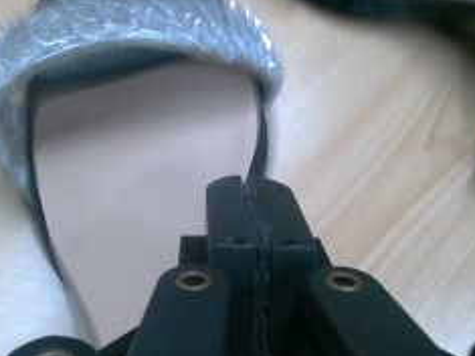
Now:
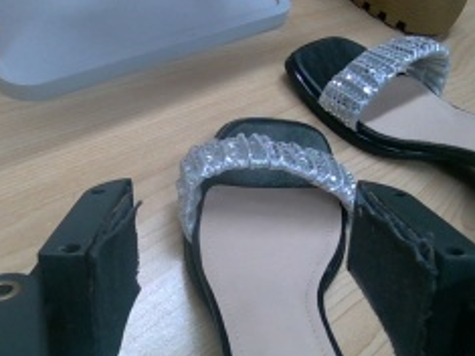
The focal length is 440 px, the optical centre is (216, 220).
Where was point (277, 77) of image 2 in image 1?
out of view
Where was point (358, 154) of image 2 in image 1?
[308, 17]
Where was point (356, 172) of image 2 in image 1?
[311, 46]
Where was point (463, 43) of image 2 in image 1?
out of view
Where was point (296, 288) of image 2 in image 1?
hidden
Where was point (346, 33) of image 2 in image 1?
out of view
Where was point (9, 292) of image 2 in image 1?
on the gripper
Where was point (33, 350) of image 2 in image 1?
on the gripper
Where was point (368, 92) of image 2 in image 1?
out of view
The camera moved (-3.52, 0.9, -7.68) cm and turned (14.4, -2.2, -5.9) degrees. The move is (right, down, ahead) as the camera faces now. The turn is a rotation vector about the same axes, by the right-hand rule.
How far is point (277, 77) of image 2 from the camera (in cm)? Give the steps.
Match in image 1: out of view, so can't triangulate
Depth by eye ~ 32.1 cm
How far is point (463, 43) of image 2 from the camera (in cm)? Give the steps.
Match in image 1: out of view, so can't triangulate
Depth by eye ~ 40.6 cm
